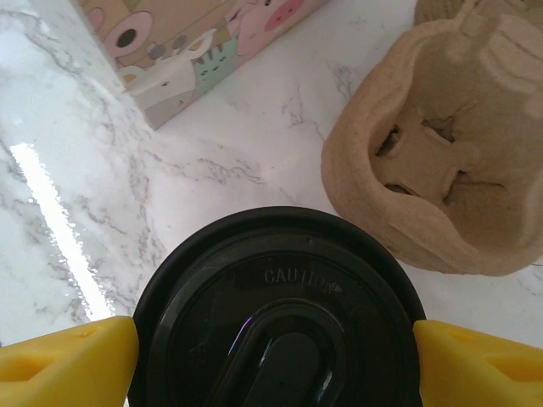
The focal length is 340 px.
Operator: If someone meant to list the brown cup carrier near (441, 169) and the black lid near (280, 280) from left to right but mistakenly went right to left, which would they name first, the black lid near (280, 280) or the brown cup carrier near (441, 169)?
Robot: the brown cup carrier
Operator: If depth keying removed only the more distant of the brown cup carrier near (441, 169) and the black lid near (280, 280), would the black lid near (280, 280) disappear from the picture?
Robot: no
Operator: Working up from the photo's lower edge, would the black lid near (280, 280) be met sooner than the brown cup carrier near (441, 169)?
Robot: yes
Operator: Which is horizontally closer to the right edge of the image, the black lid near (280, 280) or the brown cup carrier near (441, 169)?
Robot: the brown cup carrier
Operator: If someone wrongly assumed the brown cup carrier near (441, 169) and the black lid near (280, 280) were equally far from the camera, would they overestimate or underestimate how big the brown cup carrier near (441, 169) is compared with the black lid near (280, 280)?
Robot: underestimate
